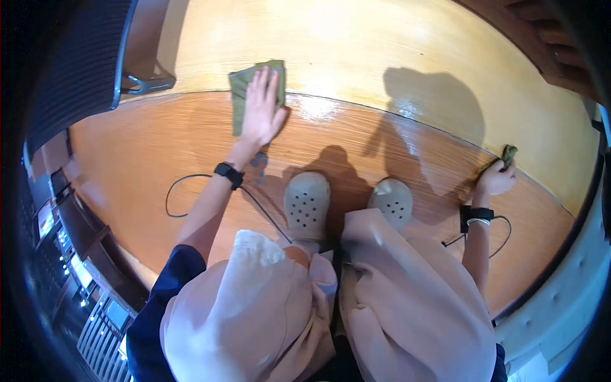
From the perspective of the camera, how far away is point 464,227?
1.278 feet

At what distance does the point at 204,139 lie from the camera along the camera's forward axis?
435mm

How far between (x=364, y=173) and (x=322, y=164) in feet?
0.307

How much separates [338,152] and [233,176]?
0.711 ft

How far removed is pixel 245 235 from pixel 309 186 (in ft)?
0.840

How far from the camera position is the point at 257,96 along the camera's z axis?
333 mm

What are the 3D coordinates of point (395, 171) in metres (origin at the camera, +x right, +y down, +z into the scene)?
(0.167, -0.056, 0.402)

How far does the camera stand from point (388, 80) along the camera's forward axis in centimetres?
31.1

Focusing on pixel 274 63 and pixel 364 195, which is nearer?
pixel 274 63

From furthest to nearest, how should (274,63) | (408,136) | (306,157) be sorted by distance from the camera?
(306,157) > (408,136) > (274,63)

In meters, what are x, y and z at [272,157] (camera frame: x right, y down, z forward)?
(-0.105, -0.090, 0.429)

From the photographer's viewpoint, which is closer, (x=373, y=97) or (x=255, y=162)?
(x=373, y=97)

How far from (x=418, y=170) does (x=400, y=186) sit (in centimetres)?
6.6

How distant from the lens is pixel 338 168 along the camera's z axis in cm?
42.2

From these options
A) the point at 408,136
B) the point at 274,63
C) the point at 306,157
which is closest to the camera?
the point at 274,63

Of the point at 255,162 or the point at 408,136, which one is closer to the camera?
the point at 408,136

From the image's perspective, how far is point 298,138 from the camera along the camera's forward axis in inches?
15.66

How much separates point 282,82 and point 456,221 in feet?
1.796

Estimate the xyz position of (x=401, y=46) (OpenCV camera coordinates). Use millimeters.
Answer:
(158, -292, 269)

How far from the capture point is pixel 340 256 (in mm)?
451

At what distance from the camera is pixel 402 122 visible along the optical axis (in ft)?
1.150

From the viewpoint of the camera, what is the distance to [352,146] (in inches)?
15.46

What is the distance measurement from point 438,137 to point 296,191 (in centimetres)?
33.4
